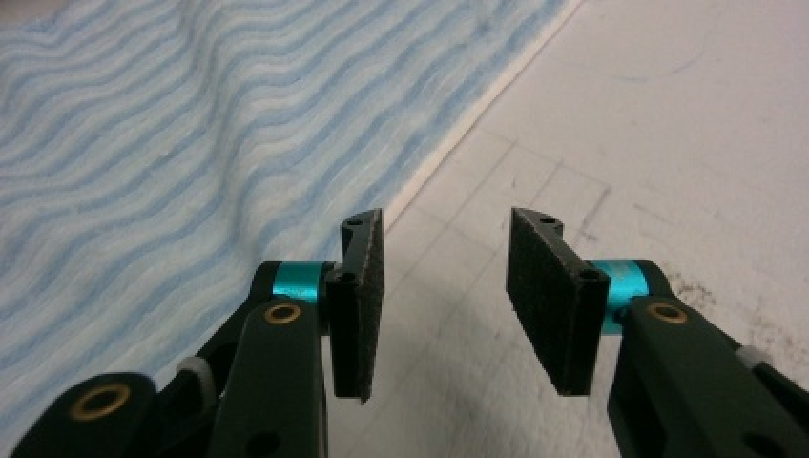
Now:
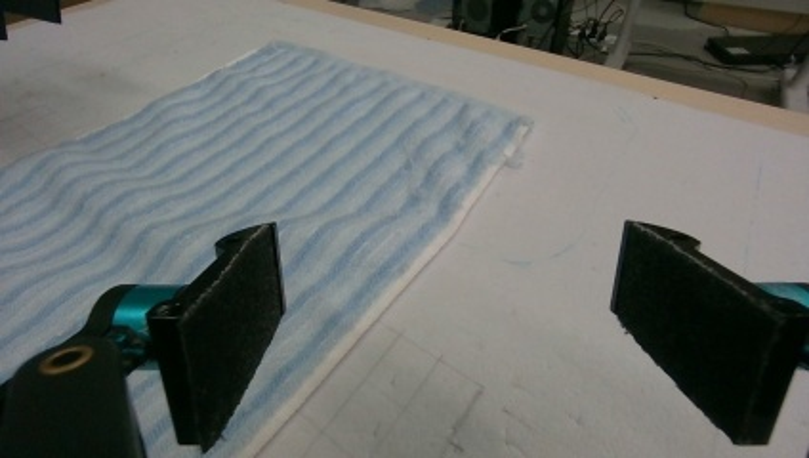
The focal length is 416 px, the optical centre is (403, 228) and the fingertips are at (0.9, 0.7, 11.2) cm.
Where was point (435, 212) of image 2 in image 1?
[506, 43]
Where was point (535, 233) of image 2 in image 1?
[643, 53]
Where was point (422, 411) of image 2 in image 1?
[549, 207]
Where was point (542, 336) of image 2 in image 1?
[668, 144]
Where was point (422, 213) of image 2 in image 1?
[493, 43]
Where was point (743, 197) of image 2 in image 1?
out of view
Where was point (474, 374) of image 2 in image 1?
[599, 176]
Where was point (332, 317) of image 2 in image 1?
[413, 139]
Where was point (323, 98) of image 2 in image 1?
out of view
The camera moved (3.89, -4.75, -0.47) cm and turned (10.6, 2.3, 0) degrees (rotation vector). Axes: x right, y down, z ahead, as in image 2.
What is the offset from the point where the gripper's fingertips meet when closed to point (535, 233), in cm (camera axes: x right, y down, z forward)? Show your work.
Same point in image 1: (643, 53)
Lens distortion: small
Without the rotation = (643, 53) rotated by (-10.6, -2.3, 0) degrees = (609, 141)
Disparity in y = 141 - 233 = -92 px
Pixels from centre = 141 - 228 = -87 px
Depth = (focal length * move down - pixels from centre * move ahead) / disparity = (416 * (-4.75) - (-87) * (-0.47)) / (-92) = (-1976 - 40.89) / (-92) = -2016.89 / (-92) = 21.9 cm
Right of the camera = (x - centre x) * depth / focal length = (535 - 403) * 21.9 / 416 = 6.9 cm
Down from the camera = (y - centre y) * depth / focal length = (233 - 228) * 21.9 / 416 = 0.3 cm
From the fingertips = (right, down, depth) - fingertips = (6.9, 0.3, 21.9) - (0.9, 0.7, 11.2) = (6.0, -0.4, 10.7) cm
Would closing now pinch that exact spot? no
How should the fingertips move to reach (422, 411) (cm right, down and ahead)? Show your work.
Same point in image 1: (549, 207)
Lens distortion: small
Without the rotation = (549, 207) rotated by (-10.6, -2.3, 0) degrees = (532, 284)
Disparity in y = 284 - 411 = -127 px
Pixels from centre = 284 - 228 = 56 px
Depth = (focal length * move down - pixels from centre * move ahead) / disparity = (416 * (-4.75) - 56 * (-0.47)) / (-127) = (-1976 - (-26.32)) / (-127) = -1949.68 / (-127) = 15.4 cm
Right of the camera = (x - centre x) * depth / focal length = (422 - 403) * 15.4 / 416 = 0.7 cm
Down from the camera = (y - centre y) * depth / focal length = (411 - 228) * 15.4 / 416 = 6.8 cm
From the fingertips = (right, down, depth) - fingertips = (0.7, 6.8, 15.4) - (0.9, 0.7, 11.2) = (-0.2, 6.1, 4.2) cm
Would closing now pinch that exact spot? no
